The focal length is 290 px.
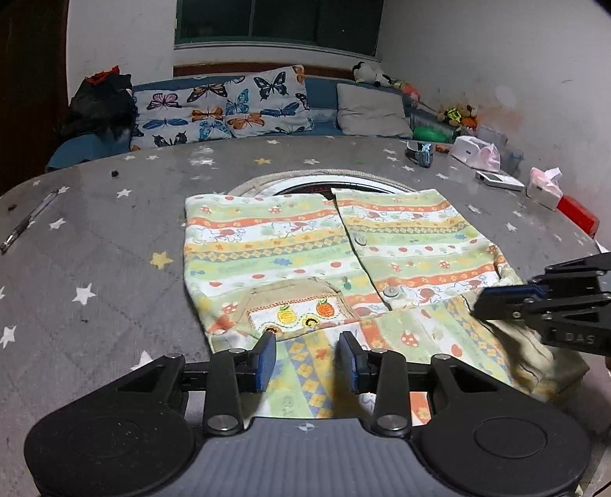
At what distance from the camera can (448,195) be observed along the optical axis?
1.320ft

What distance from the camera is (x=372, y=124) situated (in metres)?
1.907

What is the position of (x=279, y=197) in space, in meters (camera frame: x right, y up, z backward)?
(-0.029, 0.058, -0.325)

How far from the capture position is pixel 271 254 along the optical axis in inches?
9.46

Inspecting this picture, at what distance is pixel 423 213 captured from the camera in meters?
0.342

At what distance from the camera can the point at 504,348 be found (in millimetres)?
168

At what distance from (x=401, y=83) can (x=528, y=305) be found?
8.473ft

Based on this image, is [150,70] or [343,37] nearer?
[150,70]

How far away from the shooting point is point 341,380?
5.46 inches

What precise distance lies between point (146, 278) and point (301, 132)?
1.733 metres

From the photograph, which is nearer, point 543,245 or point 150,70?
point 543,245

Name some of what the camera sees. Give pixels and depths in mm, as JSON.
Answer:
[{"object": "striped shirt", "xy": [306, 260], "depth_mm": 241}]

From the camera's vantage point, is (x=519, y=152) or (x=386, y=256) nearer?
(x=386, y=256)

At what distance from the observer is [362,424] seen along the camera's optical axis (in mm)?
60

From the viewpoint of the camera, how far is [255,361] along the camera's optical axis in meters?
0.096

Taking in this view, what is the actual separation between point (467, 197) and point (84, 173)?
2.029 feet

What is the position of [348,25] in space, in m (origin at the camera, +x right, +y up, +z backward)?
(0.423, 2.251, -2.257)

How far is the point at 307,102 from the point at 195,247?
1.800 meters
